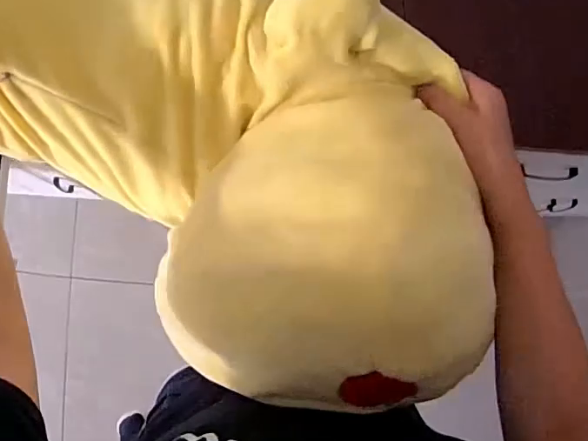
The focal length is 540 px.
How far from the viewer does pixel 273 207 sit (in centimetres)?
35.0

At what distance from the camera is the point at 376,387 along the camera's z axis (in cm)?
36.3

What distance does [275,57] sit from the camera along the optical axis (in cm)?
37.3

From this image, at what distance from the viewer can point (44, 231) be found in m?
1.247

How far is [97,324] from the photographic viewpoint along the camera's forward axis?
1321 mm

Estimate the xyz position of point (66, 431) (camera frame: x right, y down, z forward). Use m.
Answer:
(-0.575, 0.584, 1.268)

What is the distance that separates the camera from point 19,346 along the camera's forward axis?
0.313m

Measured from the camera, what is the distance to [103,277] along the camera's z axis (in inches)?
51.76

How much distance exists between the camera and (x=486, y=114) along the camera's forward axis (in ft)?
1.281

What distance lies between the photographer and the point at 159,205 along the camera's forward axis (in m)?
0.465
